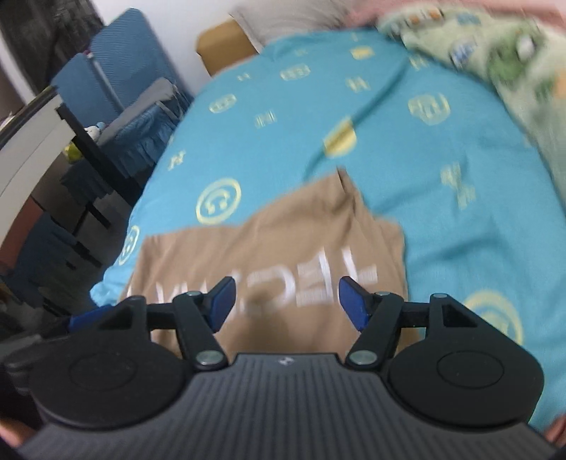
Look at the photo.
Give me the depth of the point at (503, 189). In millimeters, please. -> The depth is 233 mm.
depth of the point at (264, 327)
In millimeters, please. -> It's 204 mm away.
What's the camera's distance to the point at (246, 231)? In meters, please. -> Around 0.27 m.
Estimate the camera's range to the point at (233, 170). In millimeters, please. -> Roughly 423 mm.
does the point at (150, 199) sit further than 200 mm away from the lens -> Yes.
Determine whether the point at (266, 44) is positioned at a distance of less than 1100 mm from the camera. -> Yes.
